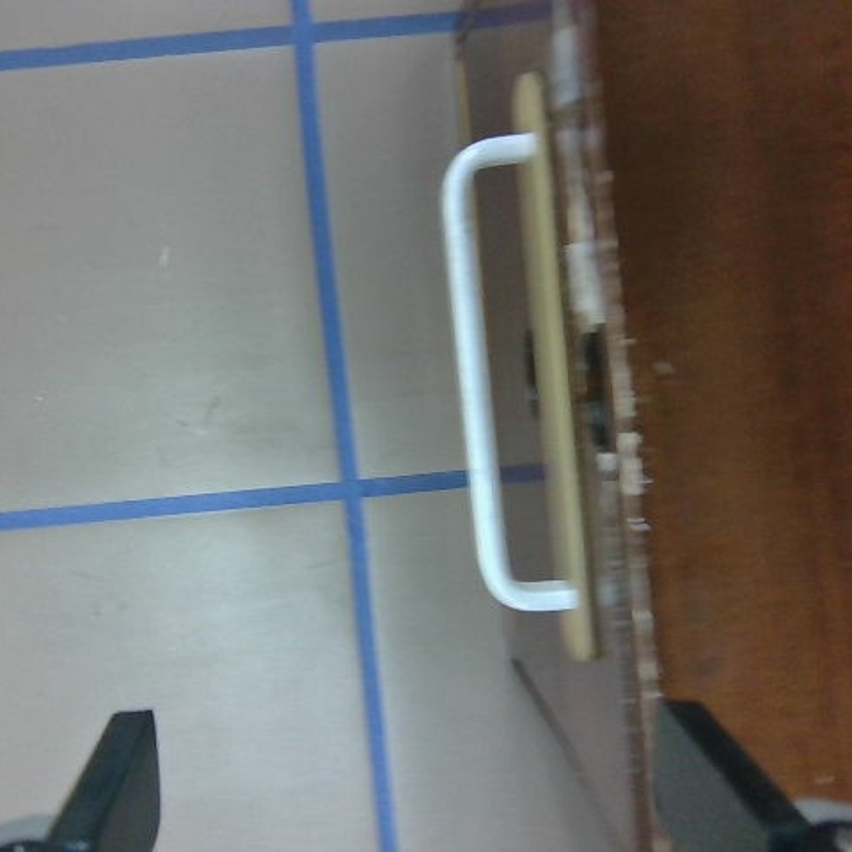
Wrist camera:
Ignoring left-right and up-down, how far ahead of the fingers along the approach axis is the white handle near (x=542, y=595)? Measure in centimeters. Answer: around 16.0 centimeters
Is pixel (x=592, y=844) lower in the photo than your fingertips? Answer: yes
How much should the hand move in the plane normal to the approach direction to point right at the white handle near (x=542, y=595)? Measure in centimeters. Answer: 6.7 centimeters to the right, 2.6 centimeters down
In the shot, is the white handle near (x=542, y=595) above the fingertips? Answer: yes
